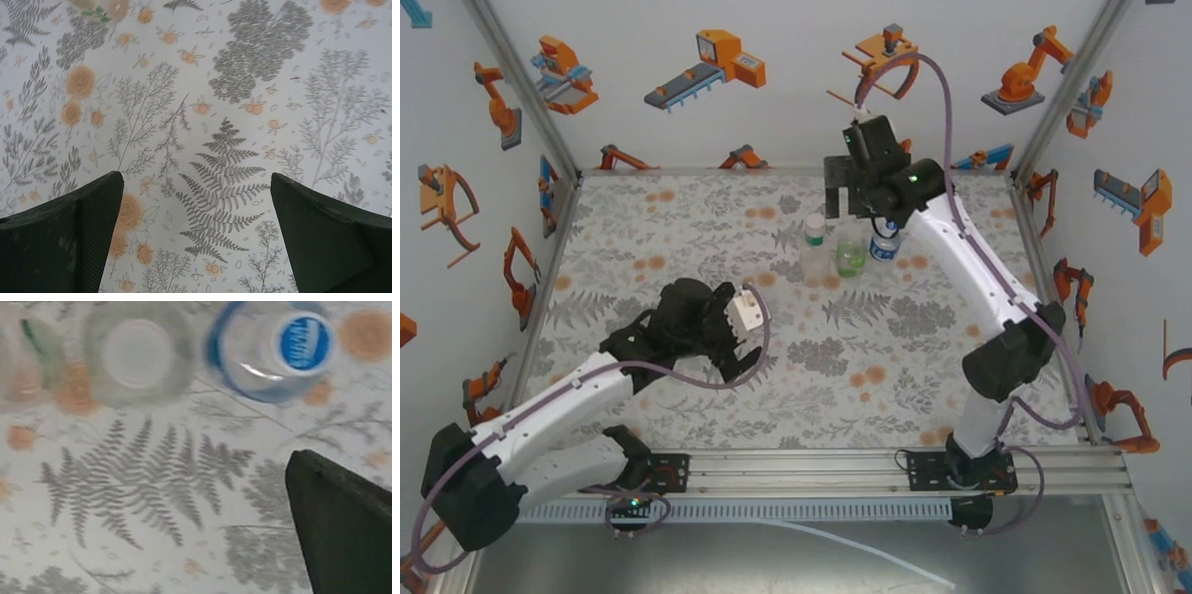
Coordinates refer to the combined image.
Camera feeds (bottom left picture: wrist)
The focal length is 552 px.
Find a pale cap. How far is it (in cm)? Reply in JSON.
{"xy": [136, 350], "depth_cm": 24.8}
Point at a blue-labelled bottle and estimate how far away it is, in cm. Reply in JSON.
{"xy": [234, 371], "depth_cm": 28.7}
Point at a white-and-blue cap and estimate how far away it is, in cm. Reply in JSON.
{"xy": [290, 343], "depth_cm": 24.6}
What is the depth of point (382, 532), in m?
0.094
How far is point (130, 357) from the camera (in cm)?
24.9
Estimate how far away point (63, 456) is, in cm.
41.1
